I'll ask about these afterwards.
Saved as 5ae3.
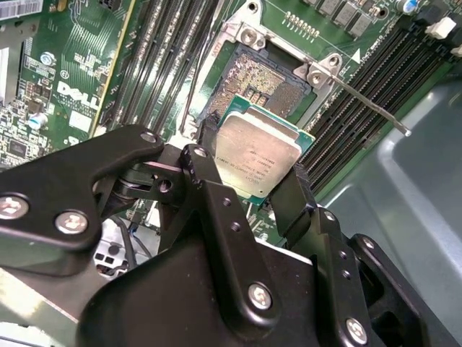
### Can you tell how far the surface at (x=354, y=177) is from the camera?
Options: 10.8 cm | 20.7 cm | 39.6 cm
20.7 cm

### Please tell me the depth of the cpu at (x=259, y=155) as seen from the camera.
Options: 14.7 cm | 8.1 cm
14.7 cm

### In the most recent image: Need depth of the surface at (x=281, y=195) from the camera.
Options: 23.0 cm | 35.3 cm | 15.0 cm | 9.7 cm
15.0 cm

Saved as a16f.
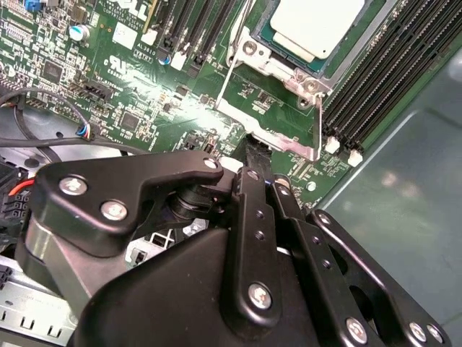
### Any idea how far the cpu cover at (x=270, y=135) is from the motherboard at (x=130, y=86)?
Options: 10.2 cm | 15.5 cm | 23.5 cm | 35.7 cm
10.2 cm

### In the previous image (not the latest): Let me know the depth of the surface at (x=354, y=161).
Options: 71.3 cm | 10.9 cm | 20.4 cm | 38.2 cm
20.4 cm

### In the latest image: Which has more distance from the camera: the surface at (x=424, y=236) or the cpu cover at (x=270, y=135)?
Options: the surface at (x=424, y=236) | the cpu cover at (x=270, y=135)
the cpu cover at (x=270, y=135)

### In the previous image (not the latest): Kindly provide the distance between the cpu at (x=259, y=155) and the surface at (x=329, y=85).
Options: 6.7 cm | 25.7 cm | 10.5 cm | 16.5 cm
6.7 cm

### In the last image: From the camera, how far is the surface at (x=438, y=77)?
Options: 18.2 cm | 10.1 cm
18.2 cm

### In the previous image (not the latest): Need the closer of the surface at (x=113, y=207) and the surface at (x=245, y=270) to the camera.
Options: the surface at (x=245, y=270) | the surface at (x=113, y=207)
the surface at (x=245, y=270)

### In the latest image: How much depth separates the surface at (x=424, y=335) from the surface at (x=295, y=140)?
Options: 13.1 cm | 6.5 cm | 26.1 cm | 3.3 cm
13.1 cm

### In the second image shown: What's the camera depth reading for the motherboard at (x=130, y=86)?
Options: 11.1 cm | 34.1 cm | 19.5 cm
19.5 cm

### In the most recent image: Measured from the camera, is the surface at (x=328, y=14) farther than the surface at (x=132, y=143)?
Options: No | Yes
No

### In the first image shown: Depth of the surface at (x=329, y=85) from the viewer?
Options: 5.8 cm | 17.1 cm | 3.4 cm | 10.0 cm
17.1 cm

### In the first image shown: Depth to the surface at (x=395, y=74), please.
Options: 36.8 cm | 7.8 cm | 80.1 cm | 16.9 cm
16.9 cm

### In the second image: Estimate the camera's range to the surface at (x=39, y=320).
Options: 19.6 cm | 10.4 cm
19.6 cm

